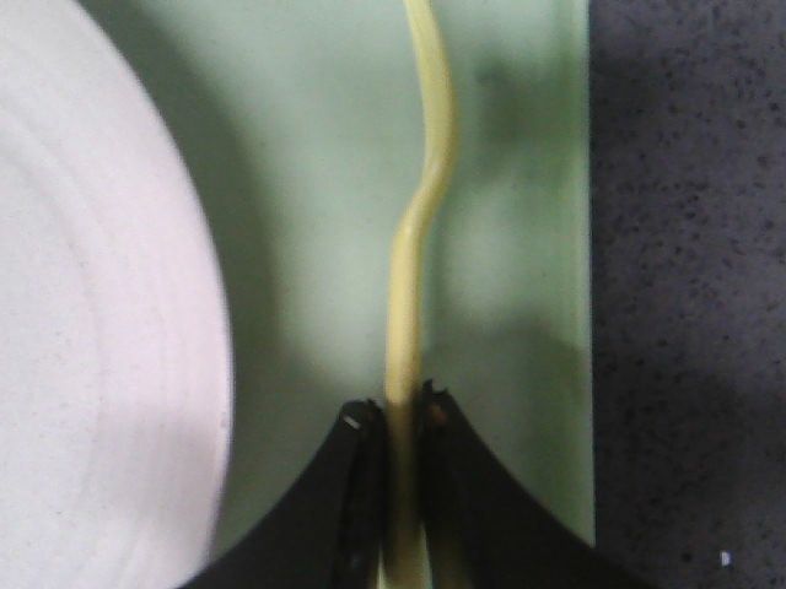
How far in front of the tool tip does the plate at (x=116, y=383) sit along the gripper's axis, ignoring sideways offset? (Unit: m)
0.027

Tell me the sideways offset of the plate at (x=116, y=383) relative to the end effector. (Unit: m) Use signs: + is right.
-0.067

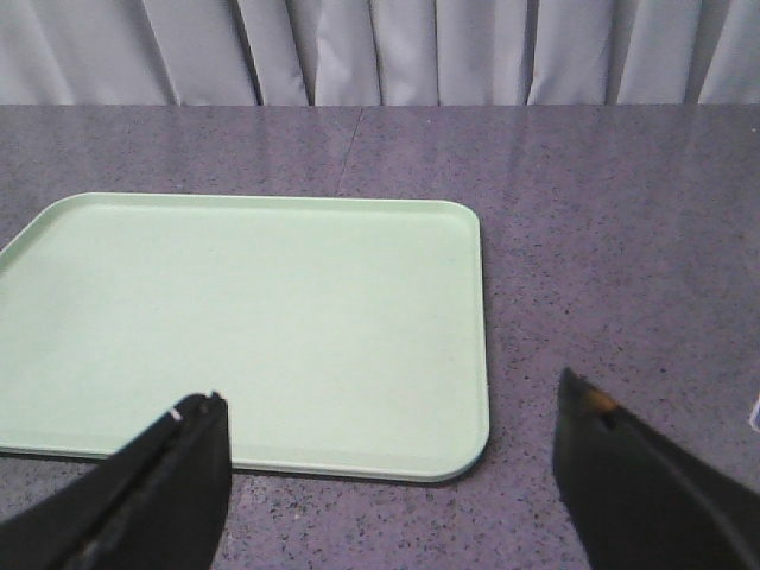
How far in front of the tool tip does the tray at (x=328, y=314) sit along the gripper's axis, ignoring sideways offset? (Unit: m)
0.268

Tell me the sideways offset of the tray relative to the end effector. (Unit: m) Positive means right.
-0.038

